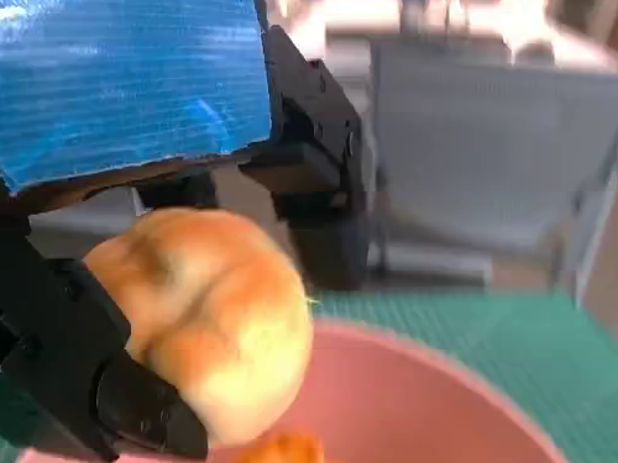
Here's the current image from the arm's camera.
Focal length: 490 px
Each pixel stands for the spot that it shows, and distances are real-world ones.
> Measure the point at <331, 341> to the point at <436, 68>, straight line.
Around 0.84 m
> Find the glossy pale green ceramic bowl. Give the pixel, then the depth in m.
Not in view
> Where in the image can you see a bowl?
<460, 430>
